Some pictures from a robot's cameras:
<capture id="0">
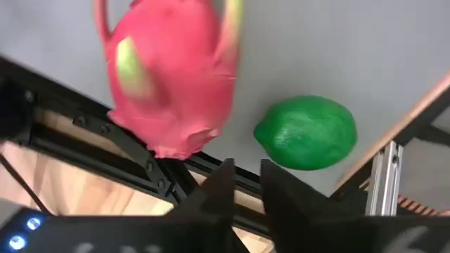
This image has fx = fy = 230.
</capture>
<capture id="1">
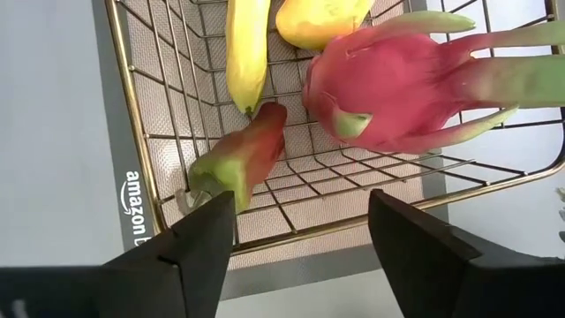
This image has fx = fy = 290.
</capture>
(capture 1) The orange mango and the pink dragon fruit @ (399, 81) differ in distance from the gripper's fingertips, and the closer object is the pink dragon fruit.
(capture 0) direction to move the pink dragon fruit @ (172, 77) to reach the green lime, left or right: right
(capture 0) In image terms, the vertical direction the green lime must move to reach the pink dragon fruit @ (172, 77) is up.
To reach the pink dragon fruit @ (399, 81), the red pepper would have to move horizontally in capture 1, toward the right.
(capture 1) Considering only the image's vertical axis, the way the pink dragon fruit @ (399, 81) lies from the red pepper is up.
